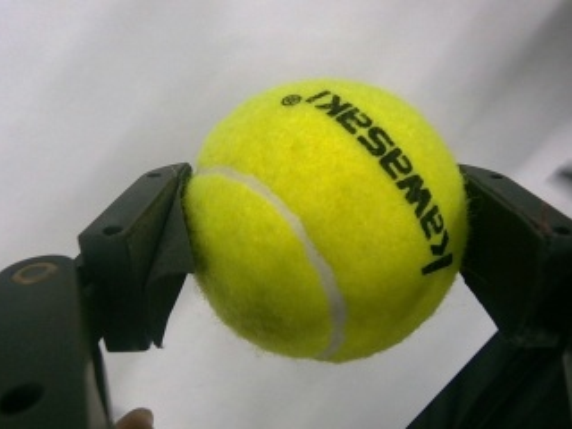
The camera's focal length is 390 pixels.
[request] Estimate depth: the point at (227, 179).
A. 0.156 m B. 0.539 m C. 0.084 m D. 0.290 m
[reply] C
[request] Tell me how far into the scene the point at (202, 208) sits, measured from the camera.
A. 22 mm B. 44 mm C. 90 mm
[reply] C
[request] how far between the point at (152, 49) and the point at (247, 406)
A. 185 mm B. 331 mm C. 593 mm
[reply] A
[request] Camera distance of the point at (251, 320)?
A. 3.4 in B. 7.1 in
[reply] A
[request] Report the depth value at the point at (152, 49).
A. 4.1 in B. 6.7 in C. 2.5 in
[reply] B
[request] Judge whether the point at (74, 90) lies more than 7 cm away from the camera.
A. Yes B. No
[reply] A
